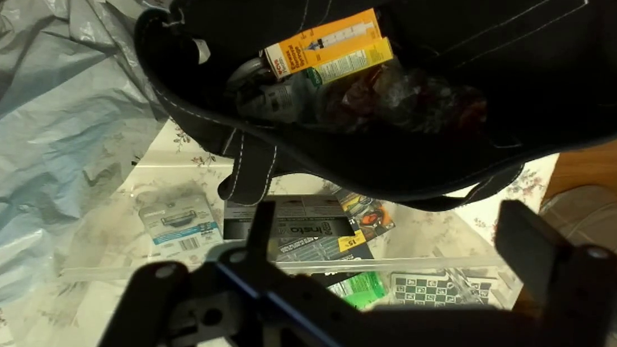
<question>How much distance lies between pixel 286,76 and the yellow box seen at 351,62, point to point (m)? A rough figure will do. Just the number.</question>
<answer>0.08</answer>
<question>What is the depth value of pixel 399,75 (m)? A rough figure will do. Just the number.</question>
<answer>0.52</answer>
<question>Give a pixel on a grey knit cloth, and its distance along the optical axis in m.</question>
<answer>not in frame</answer>
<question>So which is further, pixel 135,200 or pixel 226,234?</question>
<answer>pixel 135,200</answer>
